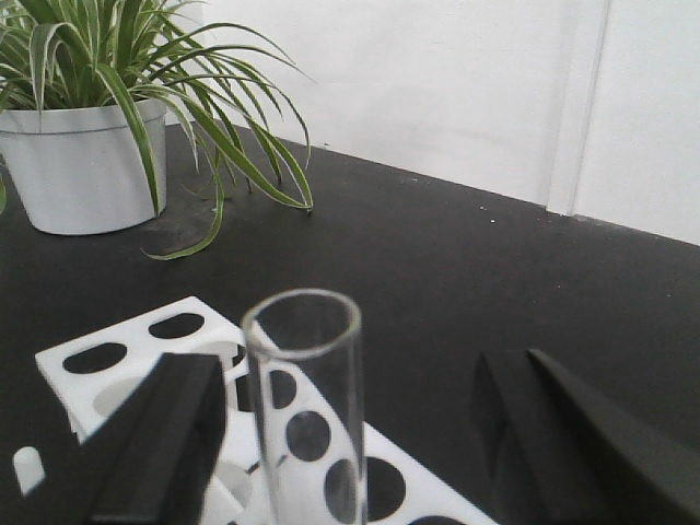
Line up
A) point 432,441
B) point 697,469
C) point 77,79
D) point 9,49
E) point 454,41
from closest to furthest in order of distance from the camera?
1. point 697,469
2. point 432,441
3. point 9,49
4. point 77,79
5. point 454,41

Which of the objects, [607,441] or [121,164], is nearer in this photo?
[607,441]

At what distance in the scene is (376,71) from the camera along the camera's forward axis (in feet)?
2.57

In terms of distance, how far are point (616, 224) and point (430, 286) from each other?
0.26 metres

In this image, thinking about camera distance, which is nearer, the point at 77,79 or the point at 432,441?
the point at 432,441

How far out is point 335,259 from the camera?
521mm

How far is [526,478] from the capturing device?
0.275 ft

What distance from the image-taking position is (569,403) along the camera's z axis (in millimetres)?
93

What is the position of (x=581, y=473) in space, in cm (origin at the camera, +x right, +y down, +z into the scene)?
(3.5, 3.4, 8.2)

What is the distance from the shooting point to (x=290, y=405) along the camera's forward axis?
0.11m

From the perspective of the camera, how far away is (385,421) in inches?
12.69

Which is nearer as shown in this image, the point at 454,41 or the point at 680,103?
the point at 680,103

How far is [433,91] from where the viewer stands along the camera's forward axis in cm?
72.5

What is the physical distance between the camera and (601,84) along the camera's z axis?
573 mm

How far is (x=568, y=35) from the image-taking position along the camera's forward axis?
58.3 cm

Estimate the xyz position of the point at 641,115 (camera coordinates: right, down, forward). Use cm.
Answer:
(29.6, -13.4, 55.4)

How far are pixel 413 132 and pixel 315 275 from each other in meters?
0.36

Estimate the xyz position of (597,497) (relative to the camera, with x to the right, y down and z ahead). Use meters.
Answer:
(0.035, 0.035, 0.077)

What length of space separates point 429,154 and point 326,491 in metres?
0.68

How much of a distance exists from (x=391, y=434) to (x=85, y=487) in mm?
257

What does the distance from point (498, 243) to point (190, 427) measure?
499mm

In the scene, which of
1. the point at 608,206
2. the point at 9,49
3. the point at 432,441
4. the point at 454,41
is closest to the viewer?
the point at 432,441

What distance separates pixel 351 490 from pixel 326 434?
1.9cm
